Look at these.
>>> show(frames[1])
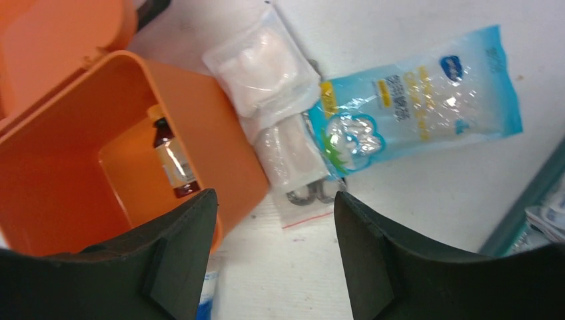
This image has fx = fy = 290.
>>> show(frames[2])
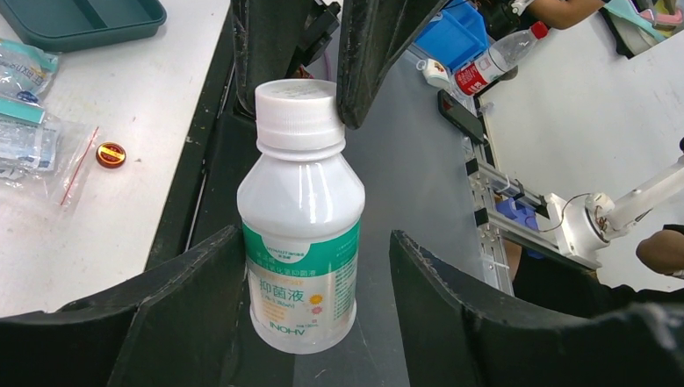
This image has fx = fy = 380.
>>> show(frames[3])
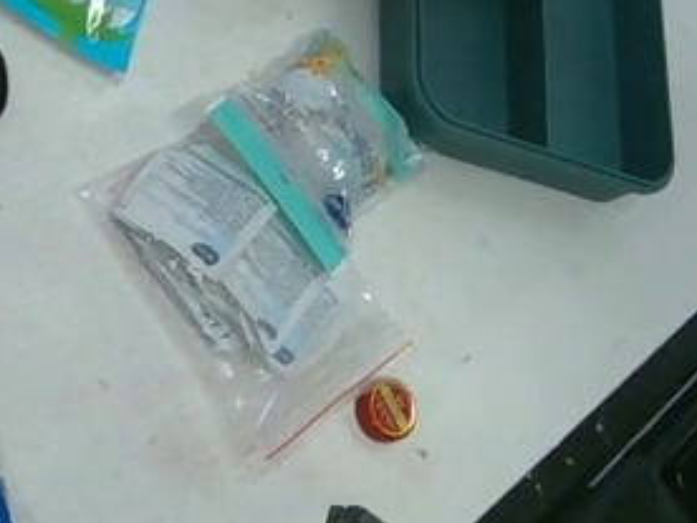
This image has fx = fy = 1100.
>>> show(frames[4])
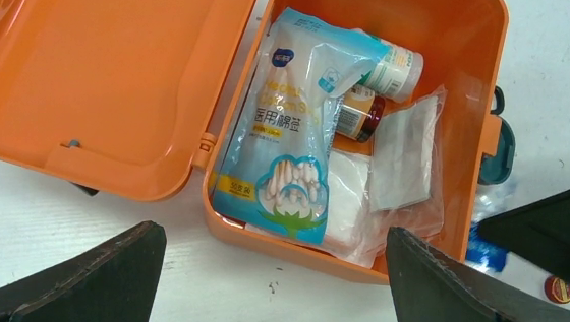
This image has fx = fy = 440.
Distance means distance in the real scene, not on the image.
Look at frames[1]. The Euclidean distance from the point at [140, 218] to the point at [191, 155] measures 0.219 metres.
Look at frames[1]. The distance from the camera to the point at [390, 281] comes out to 0.074 metres.
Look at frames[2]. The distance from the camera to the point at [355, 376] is 0.438 metres.
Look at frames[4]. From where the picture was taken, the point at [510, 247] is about 0.293 metres away.
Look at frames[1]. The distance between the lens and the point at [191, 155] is 0.204 metres.
